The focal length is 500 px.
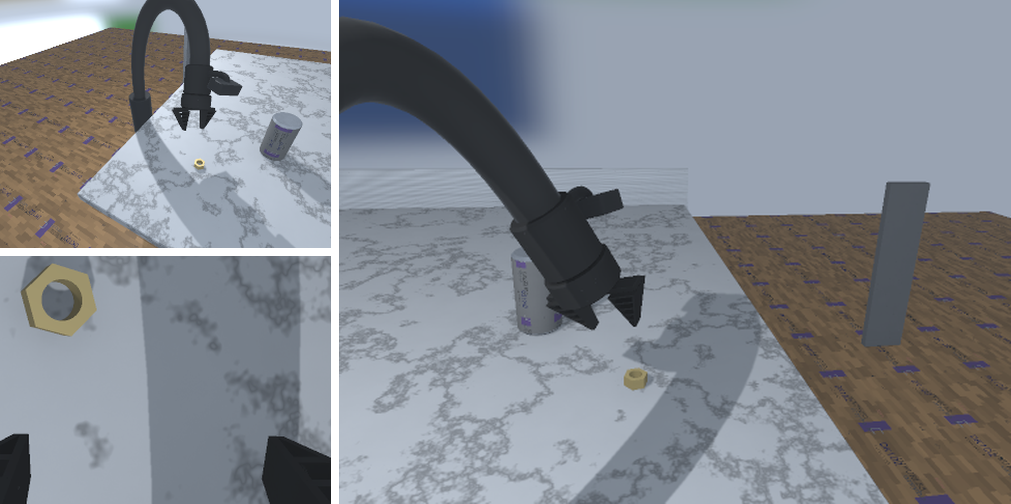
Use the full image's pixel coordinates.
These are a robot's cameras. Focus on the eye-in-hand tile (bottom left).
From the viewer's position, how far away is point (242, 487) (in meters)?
0.25

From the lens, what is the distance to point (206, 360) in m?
0.24

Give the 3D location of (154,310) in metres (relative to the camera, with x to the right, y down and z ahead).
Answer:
(-0.005, -0.031, 0.224)

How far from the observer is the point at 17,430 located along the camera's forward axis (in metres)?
0.20

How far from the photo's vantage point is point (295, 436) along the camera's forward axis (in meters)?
0.26

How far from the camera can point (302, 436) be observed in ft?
0.87

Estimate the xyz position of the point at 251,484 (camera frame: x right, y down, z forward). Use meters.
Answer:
(0.040, 0.050, 0.254)

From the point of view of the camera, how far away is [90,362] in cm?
21.3

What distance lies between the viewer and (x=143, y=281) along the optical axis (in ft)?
0.72

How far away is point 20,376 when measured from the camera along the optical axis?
201mm

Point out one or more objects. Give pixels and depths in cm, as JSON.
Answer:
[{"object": "nut", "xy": [79, 295], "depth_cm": 19.8}]
